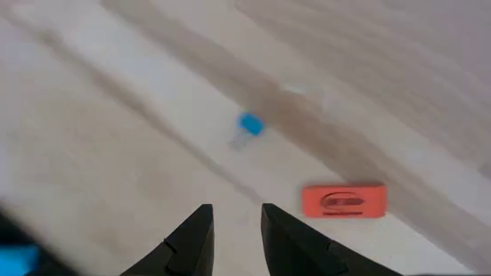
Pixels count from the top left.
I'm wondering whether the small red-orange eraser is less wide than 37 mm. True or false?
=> True
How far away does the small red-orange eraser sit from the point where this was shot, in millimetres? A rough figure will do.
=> Roughly 181 mm.
